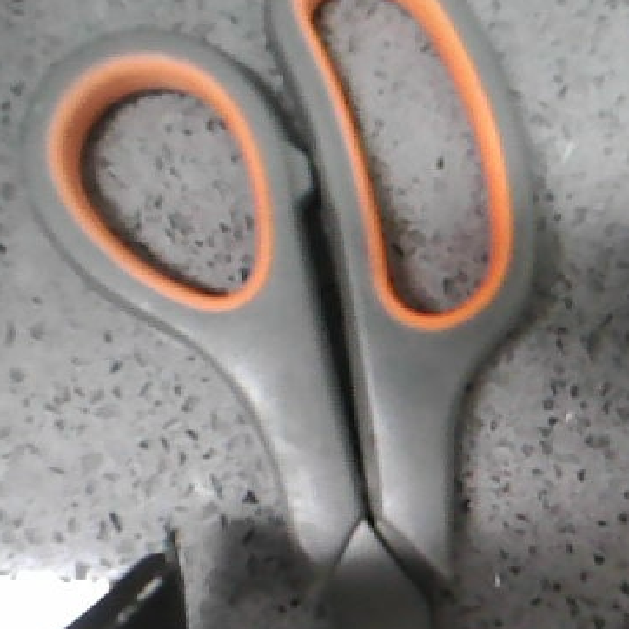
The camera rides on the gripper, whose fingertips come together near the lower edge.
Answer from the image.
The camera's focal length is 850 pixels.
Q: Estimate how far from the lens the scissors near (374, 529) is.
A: In this image, the depth of the scissors near (374, 529) is roughly 13.4 centimeters.
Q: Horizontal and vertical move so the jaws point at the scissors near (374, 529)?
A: In the plane at right angles to the fingers, the tool must move to align with the scissors near (374, 529) by 1.0 centimeters to the left and 0.2 centimeters up.
